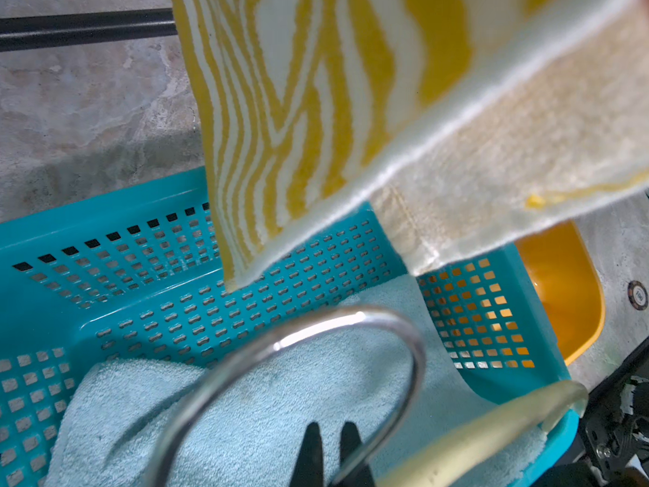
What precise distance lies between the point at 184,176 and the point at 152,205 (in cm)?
2.3

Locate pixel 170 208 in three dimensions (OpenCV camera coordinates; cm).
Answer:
(-8.8, -1.8, 18.4)

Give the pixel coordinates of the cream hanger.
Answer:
[470, 441]

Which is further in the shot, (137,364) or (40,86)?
(40,86)

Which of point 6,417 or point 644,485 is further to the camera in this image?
point 6,417

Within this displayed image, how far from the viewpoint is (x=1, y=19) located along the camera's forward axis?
0.262 meters

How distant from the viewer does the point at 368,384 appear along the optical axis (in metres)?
0.249

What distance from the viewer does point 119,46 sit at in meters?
0.289

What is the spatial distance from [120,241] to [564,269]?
0.444 metres

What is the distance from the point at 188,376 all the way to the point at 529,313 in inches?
10.33

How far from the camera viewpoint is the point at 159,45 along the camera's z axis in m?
0.301

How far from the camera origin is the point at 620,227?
47.1 cm

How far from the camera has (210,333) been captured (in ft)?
0.847

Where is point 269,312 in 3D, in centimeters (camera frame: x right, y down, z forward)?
(-4.8, 5.7, 27.4)

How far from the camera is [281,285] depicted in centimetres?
28.2

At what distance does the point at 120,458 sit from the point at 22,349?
0.284 feet

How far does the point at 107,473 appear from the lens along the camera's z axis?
194 mm

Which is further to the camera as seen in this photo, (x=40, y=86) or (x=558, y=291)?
(x=558, y=291)
